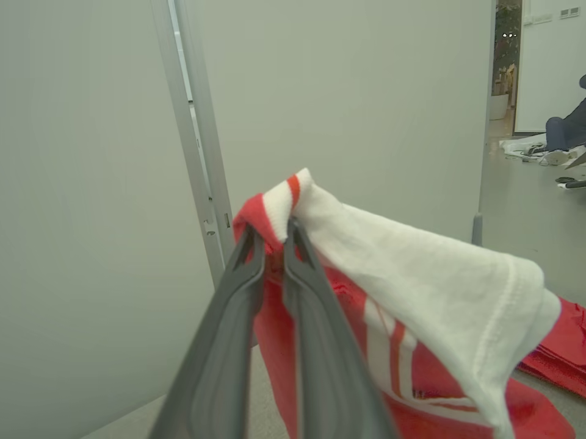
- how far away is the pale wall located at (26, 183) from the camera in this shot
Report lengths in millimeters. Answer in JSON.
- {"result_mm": 450}
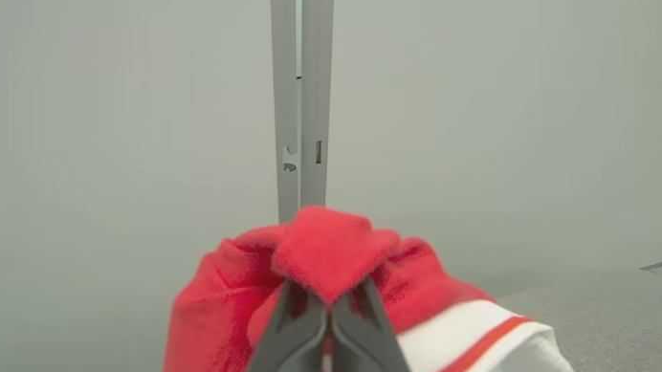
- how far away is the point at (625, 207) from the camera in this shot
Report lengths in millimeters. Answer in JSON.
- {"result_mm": 1032}
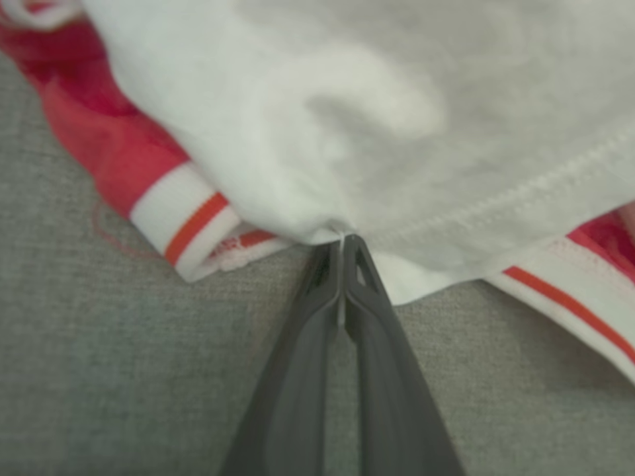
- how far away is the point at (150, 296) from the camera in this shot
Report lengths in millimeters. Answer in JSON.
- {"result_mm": 76}
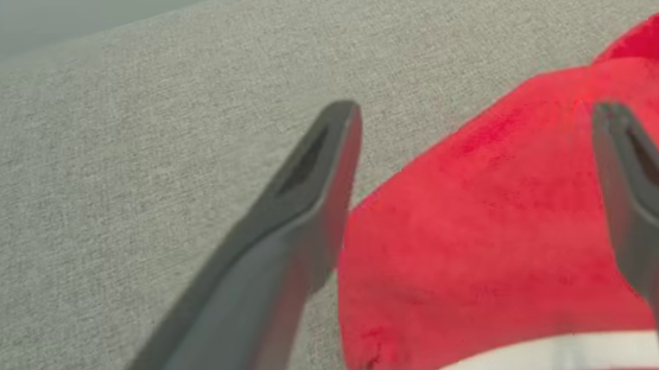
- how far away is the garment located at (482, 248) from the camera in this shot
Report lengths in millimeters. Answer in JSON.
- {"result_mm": 199}
